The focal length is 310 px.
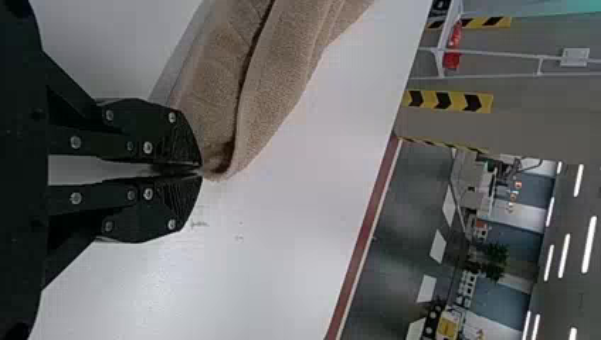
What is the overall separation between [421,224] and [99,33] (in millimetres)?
5159

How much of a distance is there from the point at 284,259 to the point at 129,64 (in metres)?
0.247

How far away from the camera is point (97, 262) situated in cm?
19.1

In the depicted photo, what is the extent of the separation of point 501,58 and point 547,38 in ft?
0.885

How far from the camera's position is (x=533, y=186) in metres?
11.454

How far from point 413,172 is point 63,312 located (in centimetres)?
396.3

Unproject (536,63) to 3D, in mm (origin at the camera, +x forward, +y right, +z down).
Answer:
(1925, 1461, -668)

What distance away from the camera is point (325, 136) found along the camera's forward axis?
0.377 m

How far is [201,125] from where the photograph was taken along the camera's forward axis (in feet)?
0.772

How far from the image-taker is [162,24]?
20.1cm

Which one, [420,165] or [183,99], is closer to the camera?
[183,99]

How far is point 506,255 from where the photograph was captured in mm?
12210

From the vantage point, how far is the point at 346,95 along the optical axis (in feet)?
1.313

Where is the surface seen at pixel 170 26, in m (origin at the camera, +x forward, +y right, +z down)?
(0.206, -0.091, -0.096)

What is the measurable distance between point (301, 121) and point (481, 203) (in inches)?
336.29

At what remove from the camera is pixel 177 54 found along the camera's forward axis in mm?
216

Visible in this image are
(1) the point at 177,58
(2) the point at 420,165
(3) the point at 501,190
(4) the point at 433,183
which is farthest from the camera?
(3) the point at 501,190

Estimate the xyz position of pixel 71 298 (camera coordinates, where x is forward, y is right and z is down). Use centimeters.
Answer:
(18.4, -14.1, 7.8)

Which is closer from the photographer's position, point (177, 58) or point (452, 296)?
point (177, 58)

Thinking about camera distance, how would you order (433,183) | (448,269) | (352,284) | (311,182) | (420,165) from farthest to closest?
(448,269) > (433,183) > (420,165) > (352,284) > (311,182)

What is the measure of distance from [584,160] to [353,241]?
8.471 feet

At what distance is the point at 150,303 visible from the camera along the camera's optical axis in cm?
22.4
